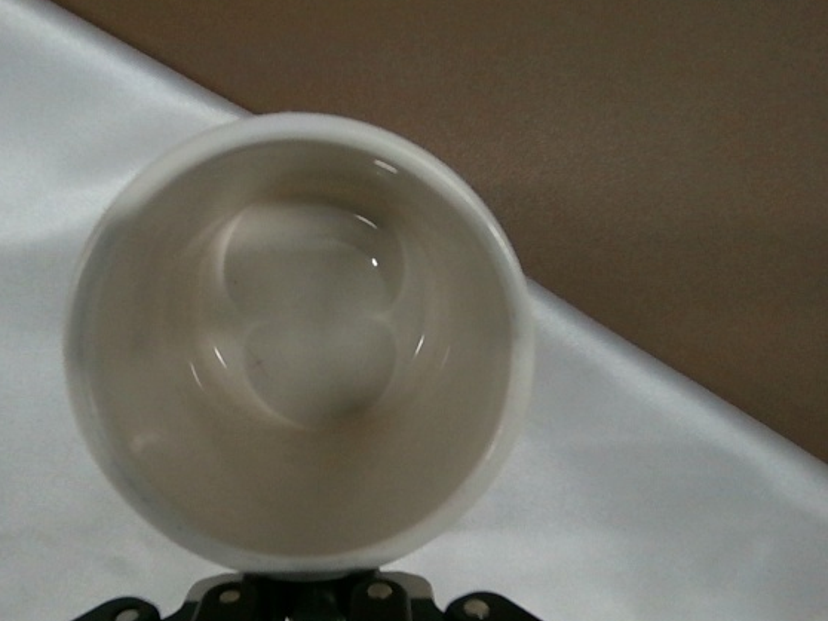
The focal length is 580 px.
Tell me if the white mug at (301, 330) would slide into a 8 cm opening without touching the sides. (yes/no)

No.

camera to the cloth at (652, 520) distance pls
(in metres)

It's roughly 0.216 m from the lens.

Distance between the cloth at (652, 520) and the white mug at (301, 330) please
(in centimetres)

It comes to 15.1 cm.

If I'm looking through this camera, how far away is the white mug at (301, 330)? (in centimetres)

The depth is 18.8 cm.

